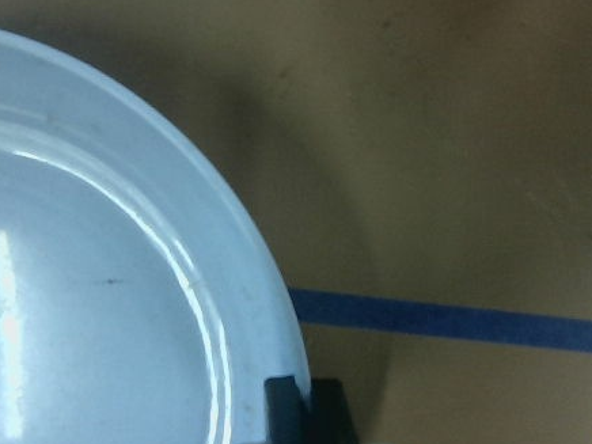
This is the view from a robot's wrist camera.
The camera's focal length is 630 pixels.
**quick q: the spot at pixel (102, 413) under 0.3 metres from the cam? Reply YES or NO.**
YES.

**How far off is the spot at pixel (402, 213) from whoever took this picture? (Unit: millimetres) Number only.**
183

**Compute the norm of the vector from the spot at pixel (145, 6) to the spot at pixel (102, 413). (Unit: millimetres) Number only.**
121

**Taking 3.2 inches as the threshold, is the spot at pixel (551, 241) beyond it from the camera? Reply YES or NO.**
YES.

